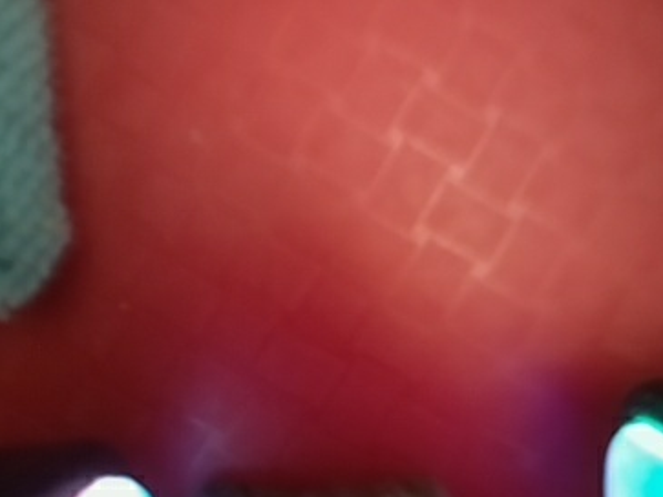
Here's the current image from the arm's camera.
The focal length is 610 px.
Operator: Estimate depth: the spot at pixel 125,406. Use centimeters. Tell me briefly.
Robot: The spot at pixel 125,406 sits 7.0 cm from the camera.
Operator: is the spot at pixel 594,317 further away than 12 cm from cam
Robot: No
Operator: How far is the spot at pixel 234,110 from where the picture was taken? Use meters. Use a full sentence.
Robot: The camera sees the spot at pixel 234,110 at a depth of 0.071 m.
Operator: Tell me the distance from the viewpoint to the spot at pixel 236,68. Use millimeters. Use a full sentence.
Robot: In this image, the depth of the spot at pixel 236,68 is roughly 71 mm.
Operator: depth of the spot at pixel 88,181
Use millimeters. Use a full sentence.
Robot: In camera coordinates, the spot at pixel 88,181 has a depth of 70 mm.
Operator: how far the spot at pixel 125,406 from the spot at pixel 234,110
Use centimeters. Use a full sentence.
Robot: The 3D distance between the spot at pixel 125,406 and the spot at pixel 234,110 comes to 3.6 cm.
